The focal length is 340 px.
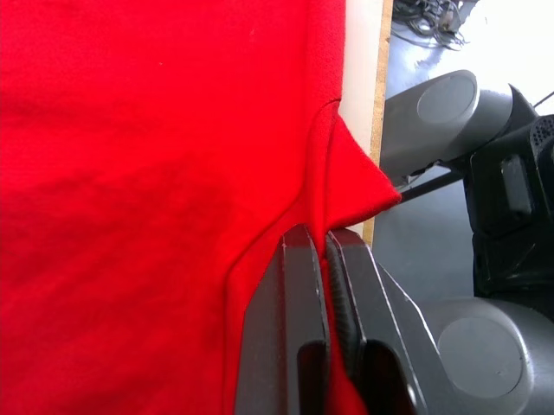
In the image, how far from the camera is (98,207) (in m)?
0.106

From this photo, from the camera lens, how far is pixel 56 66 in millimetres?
114

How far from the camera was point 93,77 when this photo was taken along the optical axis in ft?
0.383

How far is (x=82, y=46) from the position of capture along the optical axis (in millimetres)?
118

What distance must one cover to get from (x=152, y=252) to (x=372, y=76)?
0.393 feet

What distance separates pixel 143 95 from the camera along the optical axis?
120 mm

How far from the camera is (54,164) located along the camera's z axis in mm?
107

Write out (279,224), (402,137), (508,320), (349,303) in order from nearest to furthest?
(349,303)
(279,224)
(508,320)
(402,137)

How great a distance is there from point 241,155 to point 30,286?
0.247 feet

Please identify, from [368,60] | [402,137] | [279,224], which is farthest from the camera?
[402,137]

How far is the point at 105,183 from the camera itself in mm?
109

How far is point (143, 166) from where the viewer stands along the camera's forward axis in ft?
0.369

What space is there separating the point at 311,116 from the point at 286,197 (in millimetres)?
27

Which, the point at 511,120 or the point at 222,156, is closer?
the point at 222,156

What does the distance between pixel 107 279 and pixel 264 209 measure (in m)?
0.052

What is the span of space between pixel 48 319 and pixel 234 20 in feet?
0.408

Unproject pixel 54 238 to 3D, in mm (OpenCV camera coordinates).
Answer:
(-67, 9, 101)

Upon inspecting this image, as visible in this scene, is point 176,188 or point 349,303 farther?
point 176,188

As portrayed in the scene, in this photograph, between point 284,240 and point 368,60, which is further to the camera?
point 368,60

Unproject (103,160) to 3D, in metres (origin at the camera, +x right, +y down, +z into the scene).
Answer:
(-0.057, -0.015, 0.111)

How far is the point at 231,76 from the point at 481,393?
24.7cm

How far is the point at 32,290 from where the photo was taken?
0.318 feet

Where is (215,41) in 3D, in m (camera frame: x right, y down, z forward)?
(-0.024, -0.065, 0.133)
